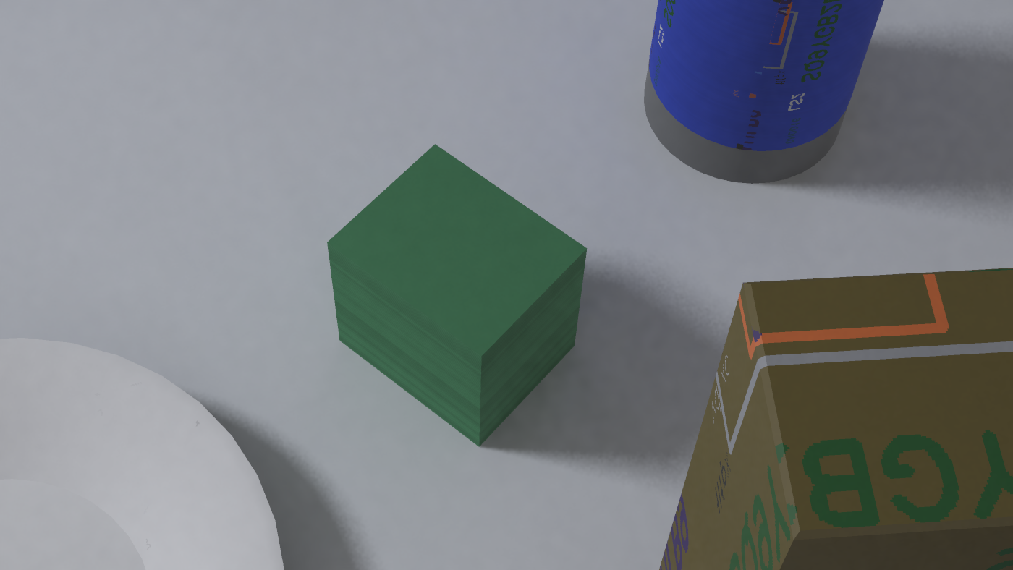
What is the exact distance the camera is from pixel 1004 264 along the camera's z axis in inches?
16.46

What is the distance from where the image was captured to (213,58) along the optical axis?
1.476ft

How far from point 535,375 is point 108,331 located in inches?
4.43

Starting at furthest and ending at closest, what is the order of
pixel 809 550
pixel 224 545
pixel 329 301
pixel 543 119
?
1. pixel 543 119
2. pixel 329 301
3. pixel 224 545
4. pixel 809 550

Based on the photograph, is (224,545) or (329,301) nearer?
(224,545)

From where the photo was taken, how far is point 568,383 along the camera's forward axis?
394 millimetres

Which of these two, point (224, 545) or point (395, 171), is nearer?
point (224, 545)

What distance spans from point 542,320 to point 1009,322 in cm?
17.8

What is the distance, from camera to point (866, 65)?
455 mm

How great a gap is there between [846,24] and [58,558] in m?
0.231

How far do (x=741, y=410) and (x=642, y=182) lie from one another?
229mm

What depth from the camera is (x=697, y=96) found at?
1.342 feet

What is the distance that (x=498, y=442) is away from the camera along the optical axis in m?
0.385

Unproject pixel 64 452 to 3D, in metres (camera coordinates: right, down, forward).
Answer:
(-0.107, 0.041, 0.371)

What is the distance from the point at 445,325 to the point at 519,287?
2.0 centimetres

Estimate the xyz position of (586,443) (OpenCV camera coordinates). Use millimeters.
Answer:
(20, 40, 385)

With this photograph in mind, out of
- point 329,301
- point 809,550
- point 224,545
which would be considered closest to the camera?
point 809,550

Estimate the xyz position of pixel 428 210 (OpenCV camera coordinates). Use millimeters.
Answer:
(-19, -18, 366)

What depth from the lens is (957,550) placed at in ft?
0.616

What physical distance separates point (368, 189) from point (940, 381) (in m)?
0.255

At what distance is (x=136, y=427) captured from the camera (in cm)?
36.9

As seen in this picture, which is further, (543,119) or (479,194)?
(543,119)

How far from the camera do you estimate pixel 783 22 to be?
1.229 ft
